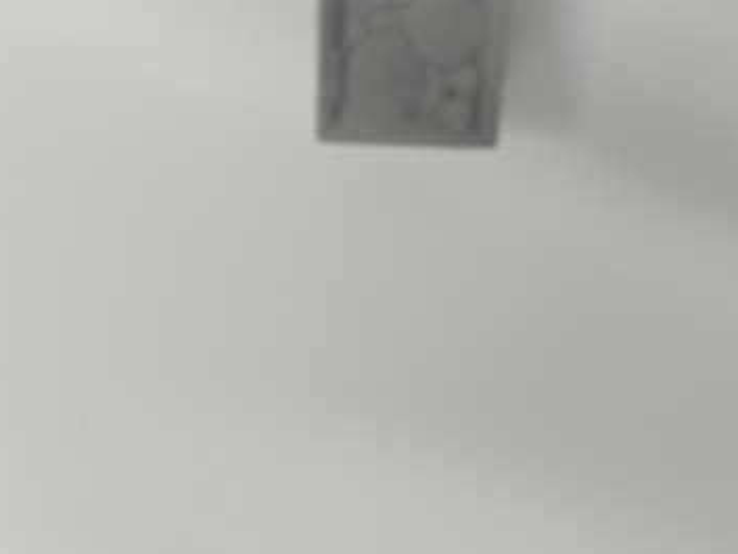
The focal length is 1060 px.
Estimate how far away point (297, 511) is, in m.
0.402
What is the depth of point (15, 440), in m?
0.395
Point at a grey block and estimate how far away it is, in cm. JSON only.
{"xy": [408, 9], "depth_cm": 30.0}
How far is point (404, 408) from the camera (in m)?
0.389
